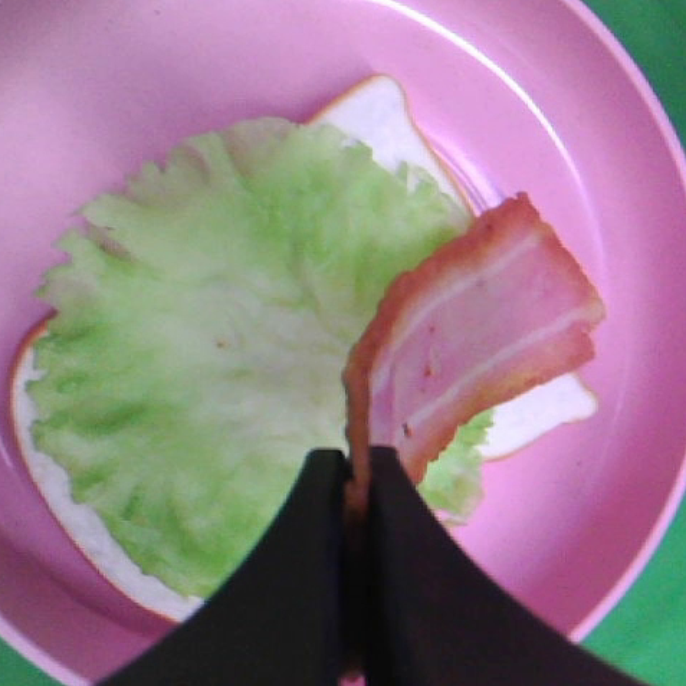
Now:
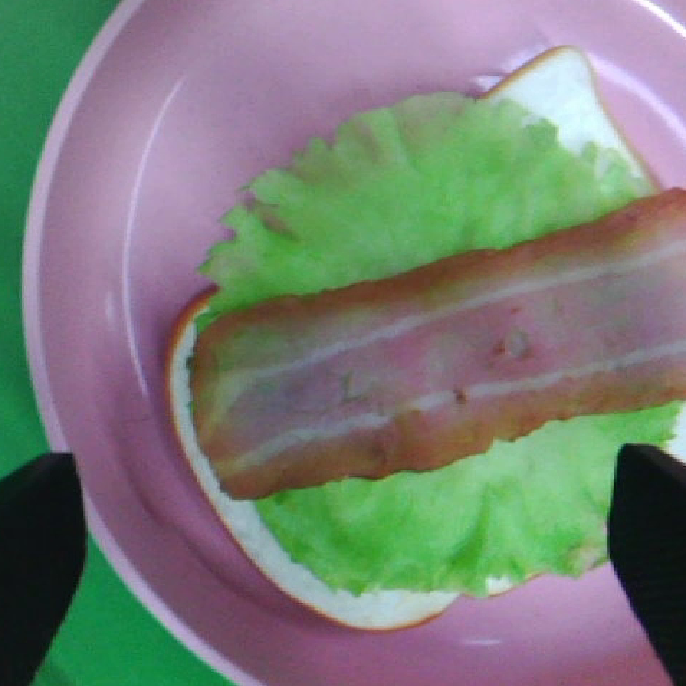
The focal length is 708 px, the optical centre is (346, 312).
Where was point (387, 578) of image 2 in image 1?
hidden
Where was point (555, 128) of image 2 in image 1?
[371, 150]
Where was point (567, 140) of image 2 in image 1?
[383, 160]
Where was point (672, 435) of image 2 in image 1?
[491, 423]
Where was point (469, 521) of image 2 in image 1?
hidden
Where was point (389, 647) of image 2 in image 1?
hidden
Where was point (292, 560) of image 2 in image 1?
[144, 572]
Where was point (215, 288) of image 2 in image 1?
[54, 311]
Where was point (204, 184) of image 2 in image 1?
[42, 211]
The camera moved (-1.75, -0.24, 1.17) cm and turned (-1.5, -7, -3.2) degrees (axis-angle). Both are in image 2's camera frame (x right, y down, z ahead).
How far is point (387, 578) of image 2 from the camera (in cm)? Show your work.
Match in image 1: hidden, so can't triangulate
Estimated depth ≈ 16.4 cm
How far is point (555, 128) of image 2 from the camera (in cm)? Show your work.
Match in image 1: (371, 150)
Lens distortion: small
With the camera's turn undone = (371, 150) rotated by (1.5, 7, 3.2) degrees = (469, 132)
Shift in x = 469 - 555 = -86 px
Pixels from centre = 469 - 346 = 123 px
Depth = (focal length · move right - pixels from centre · move ahead) / shift = (708 · (-1.75) - 123 · 1.17) / (-86) = (-1239 - 143.91) / (-86) = -1382.91 / (-86) = 16.1 cm
